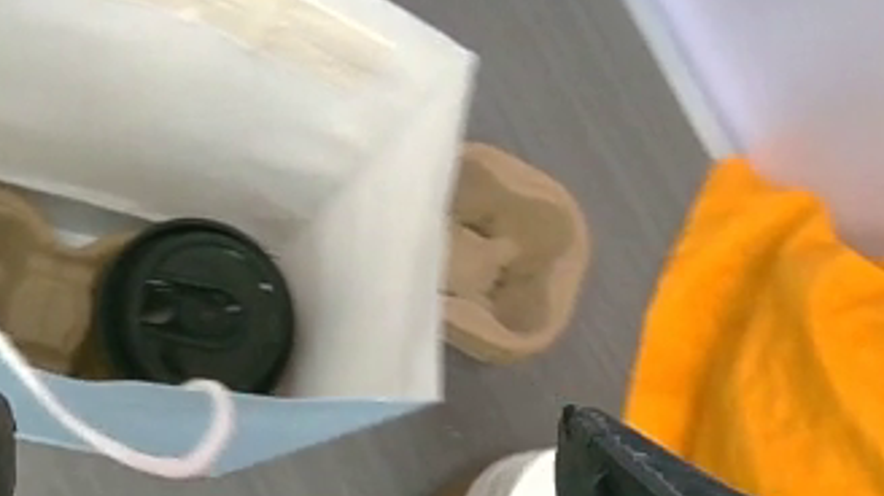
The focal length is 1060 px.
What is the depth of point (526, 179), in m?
0.57
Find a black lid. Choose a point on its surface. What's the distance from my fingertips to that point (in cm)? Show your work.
Where the fingertips would meet: pixel (280, 425), depth ≈ 14.9 cm
Black lid: pixel (192, 297), depth ≈ 43.8 cm
Forward = object depth - fingertip depth = 43.8 - 14.9 = 28.9 cm
Right of the fingertips ≈ -4.2 cm
Down from the fingertips ≈ -1.8 cm
Distance = sqrt(forward^2 + right^2 + down^2) = sqrt(28.9^2 + (-4.2)^2 + (-1.8)^2) = 29.3 cm
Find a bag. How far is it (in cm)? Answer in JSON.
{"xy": [47, 31], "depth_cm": 37.9}
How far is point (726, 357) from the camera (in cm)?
61.5
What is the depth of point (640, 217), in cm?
67.4
